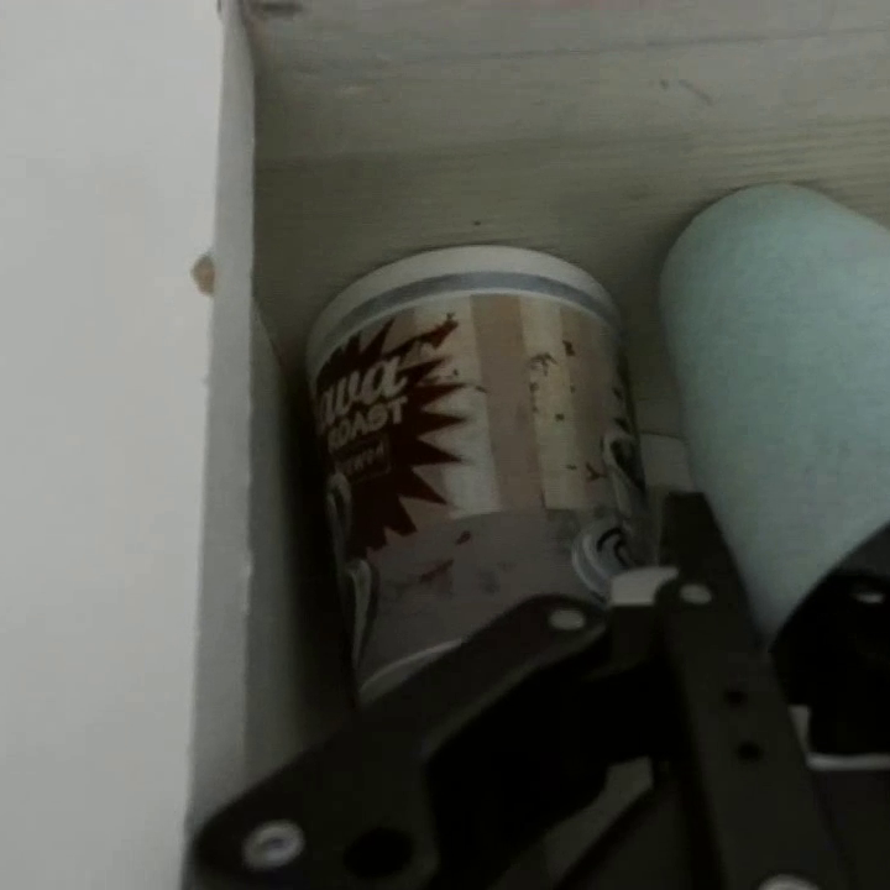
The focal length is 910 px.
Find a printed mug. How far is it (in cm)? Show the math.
Pixel: (462, 394)
Endpoints: (324, 488), (634, 436)
Size in pixels = √((634 - 324)² + (488 - 436)²) = 314 px
True size ≈ 7.8 cm
Distance from the camera = focal length × true size / size in pixels = 910 × 7.8 / 314 = 22.6 cm
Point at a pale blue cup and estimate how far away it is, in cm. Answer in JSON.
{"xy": [881, 370], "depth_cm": 13.8}
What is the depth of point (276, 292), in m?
0.232
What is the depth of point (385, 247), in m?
0.225
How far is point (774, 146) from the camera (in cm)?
21.9
